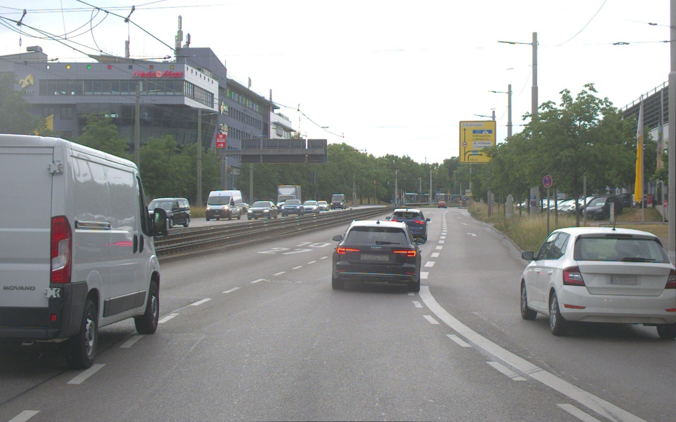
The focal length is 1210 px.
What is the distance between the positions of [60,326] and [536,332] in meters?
8.91

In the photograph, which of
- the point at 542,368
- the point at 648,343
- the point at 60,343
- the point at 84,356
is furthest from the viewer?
the point at 648,343

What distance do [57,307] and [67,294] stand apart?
0.17 meters

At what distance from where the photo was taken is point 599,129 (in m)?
43.4

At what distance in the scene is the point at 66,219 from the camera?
408 inches

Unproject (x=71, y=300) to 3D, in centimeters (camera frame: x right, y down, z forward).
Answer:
(-226, 80, 1030)

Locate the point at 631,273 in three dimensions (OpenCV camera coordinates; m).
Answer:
(3.64, 0.82, 14.87)

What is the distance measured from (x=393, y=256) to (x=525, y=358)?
9.30 metres

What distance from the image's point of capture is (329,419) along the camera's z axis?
9544mm

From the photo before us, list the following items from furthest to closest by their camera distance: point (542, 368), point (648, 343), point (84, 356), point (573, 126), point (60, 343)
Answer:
1. point (573, 126)
2. point (648, 343)
3. point (542, 368)
4. point (84, 356)
5. point (60, 343)

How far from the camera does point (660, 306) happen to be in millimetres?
14852

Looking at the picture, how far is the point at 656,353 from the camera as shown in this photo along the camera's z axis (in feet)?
49.4

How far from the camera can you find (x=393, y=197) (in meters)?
23.0

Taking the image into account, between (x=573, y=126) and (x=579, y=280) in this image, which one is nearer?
(x=579, y=280)

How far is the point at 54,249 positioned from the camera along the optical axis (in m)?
10.3

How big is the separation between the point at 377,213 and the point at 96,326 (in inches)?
474

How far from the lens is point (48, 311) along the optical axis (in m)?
10.2

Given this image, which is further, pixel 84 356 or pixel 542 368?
pixel 542 368

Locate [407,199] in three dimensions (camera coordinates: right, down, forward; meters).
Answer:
(1.36, -0.13, 22.93)

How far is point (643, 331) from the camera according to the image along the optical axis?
14.9 m

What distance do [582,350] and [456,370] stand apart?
2971mm

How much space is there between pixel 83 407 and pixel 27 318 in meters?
0.96

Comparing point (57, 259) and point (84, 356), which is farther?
point (84, 356)
